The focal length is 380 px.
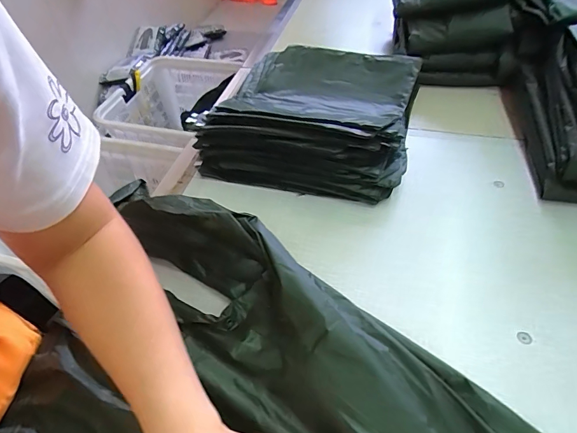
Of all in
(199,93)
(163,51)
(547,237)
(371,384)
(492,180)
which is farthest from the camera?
(163,51)

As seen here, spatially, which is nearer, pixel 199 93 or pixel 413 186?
pixel 413 186

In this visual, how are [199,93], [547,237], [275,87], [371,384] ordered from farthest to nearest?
[199,93] → [275,87] → [547,237] → [371,384]

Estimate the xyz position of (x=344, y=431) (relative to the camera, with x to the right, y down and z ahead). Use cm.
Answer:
(4.7, 18.3, 32.6)

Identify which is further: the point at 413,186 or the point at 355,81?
the point at 355,81

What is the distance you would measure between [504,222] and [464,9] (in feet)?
1.533

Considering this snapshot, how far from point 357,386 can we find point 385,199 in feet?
0.937

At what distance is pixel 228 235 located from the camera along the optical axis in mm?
421

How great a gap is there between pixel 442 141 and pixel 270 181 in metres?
0.301

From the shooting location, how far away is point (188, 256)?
460 millimetres

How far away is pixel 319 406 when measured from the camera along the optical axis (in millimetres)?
341

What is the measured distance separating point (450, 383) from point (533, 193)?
337 mm

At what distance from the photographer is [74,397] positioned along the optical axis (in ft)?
1.151

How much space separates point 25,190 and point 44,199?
0.013m

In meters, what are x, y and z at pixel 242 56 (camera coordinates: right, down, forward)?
(-0.290, -0.989, 2.323)

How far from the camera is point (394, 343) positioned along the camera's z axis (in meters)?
0.379

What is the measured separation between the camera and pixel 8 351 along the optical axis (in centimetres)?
35.5

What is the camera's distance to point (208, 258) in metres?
0.444

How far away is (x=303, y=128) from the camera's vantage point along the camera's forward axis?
0.536 metres

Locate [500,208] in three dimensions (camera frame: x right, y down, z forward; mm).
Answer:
(288, -11, 541)

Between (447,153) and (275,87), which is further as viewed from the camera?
(275,87)

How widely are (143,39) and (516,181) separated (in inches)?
82.45

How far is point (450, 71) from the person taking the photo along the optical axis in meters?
0.749
